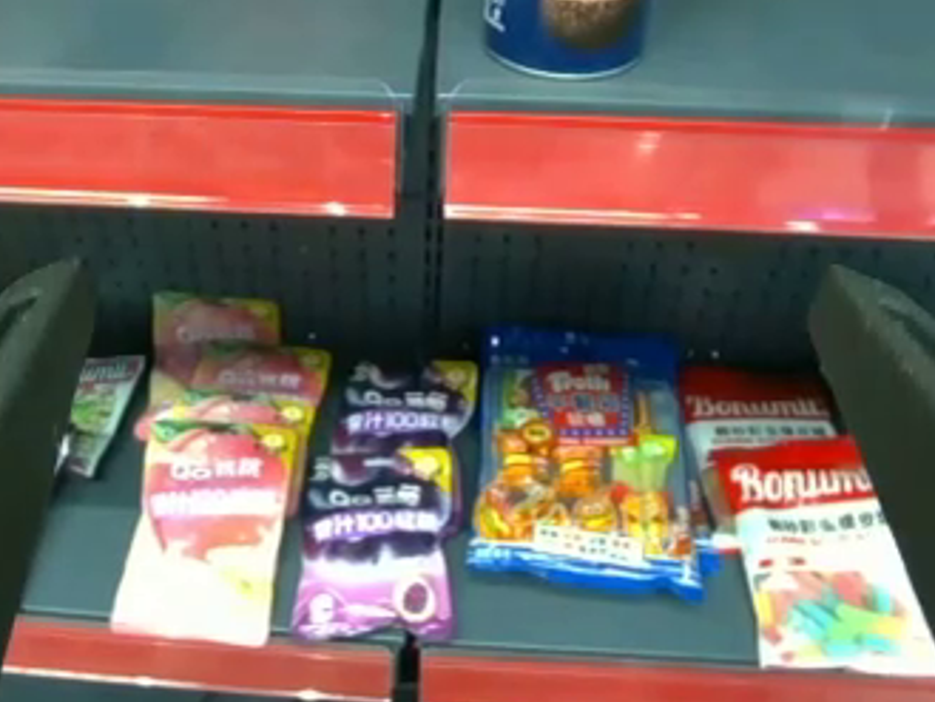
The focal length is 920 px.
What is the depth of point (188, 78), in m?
0.353
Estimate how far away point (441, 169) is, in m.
0.351
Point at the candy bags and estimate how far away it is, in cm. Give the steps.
Pixel: (331, 518)
Edge pixels: (305, 492), (457, 507)
Size in the image = √((457 - 305)² + (507 - 492)²) = 153 px
Physical size ≈ 11.7 cm
Distance = focal length · physical size / size in the image = 920 · 11.7 / 153 = 70.4 cm
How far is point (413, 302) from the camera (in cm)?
80.0
